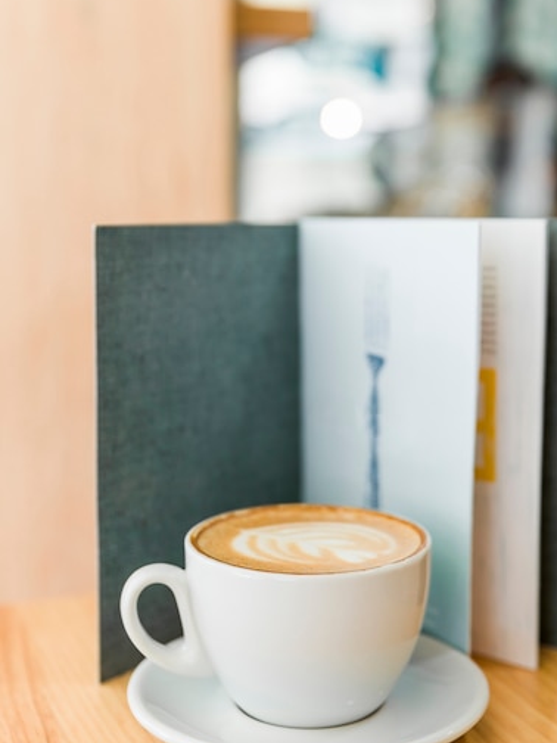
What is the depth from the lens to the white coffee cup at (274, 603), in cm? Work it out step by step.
Edge pixels: (120, 611), (426, 611)
True span across the view: about 14.5 cm
Apparent span = 426 - 120 = 306 px
Focal length: about 1000 px
Distance = focal length * true span / apparent span = 1000 * 14.5 / 306 = 47.4 cm
